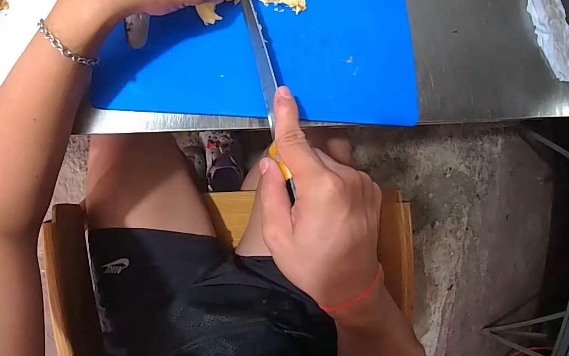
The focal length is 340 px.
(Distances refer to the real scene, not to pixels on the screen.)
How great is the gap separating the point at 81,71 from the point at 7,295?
0.186 metres

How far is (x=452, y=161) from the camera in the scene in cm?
141.0

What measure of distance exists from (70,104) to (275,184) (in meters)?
0.175

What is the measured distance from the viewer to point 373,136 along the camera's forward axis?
1.251 metres

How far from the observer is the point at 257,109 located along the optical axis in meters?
0.307

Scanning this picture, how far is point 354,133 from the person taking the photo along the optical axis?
1208 millimetres

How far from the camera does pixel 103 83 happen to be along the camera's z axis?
0.859ft

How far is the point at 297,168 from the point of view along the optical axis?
0.241 m

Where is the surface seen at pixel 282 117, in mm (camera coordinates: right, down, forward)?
(-1, -46, 260)

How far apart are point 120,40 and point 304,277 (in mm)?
256

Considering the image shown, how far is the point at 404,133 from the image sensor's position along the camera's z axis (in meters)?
1.292

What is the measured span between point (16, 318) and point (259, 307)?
296 millimetres

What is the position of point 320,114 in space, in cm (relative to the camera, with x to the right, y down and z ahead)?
(3.6, -6.1, 32.7)

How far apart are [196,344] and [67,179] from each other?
32.69 inches

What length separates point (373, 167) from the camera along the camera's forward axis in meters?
1.285

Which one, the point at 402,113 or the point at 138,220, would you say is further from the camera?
the point at 138,220

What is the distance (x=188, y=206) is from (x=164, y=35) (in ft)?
0.954

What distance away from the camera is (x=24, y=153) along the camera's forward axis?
195mm

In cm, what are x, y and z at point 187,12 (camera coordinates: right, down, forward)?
(-8.7, -15.3, 27.7)
